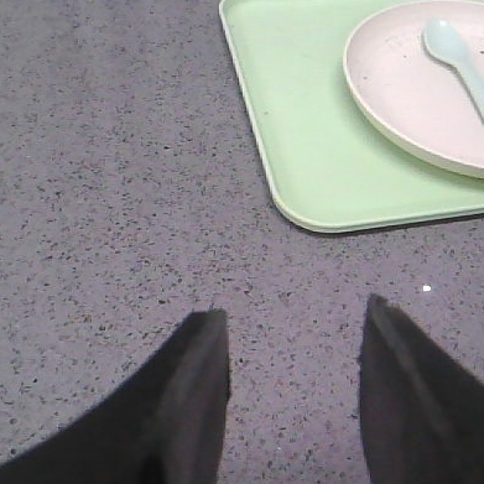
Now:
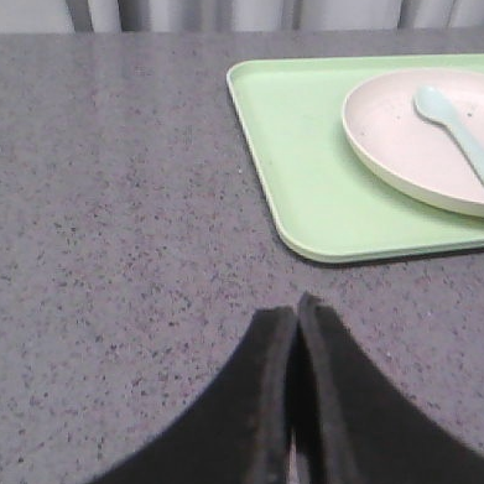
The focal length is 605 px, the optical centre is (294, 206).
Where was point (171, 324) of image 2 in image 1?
[161, 302]
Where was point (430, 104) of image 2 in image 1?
[440, 41]
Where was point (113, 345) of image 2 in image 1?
[102, 327]
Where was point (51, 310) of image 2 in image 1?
[37, 287]
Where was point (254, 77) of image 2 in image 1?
[249, 7]
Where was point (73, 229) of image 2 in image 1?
[58, 193]
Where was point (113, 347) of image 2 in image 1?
[102, 328]
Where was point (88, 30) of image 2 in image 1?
out of view
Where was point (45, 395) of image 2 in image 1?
[34, 381]
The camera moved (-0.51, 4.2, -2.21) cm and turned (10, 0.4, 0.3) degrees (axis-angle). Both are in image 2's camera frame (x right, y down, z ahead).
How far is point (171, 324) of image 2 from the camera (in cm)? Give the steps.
In image 1: (161, 302)
Lens distortion: small
With the camera's turn undone = (161, 302) rotated by (-10, -0.4, -0.3) degrees = (151, 416)
Shift in y = 416 - 324 = 92 px
Pixels from centre = 416 - 206 = 210 px
Depth = (focal length * move down - pixels from centre * move ahead) / shift = (605 * 4.2 - 210 * (-2.21)) / 92 = (2541 - (-464.1)) / 92 = 3005.1 / 92 = 32.7 cm
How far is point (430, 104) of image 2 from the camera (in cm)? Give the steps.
In image 1: (440, 41)
Lens distortion: small
With the camera's turn undone = (440, 41) rotated by (-10, -0.4, -0.3) degrees = (430, 150)
Shift in y = 150 - 104 = 46 px
Pixels from centre = 150 - 206 = -56 px
Depth = (focal length * move down - pixels from centre * move ahead) / shift = (605 * 4.2 - (-56) * (-2.21)) / 46 = (2541 - 123.76) / 46 = 2417.24 / 46 = 52.5 cm
